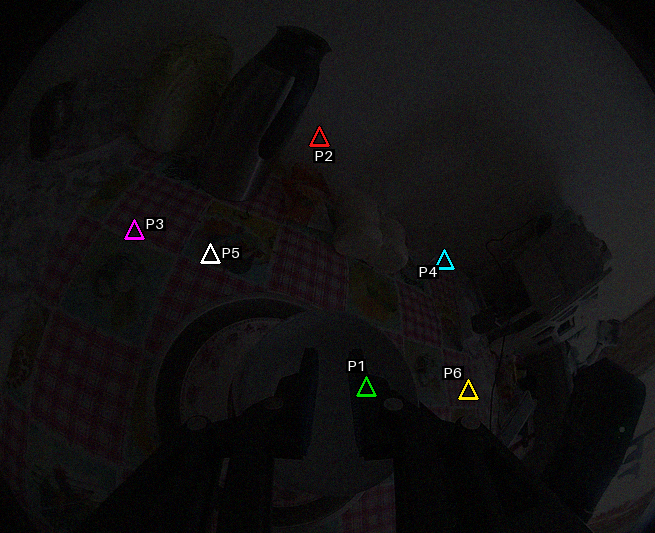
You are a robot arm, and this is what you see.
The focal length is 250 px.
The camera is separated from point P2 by 18.2 in.
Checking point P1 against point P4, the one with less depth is point P1.
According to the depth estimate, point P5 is 11.6 in from the camera.
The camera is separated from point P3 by 9.5 in.
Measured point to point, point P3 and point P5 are 4.5 in apart.
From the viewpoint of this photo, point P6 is 18.7 in away.
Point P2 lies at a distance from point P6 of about 25.2 in.
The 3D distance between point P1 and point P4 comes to 17.9 in.
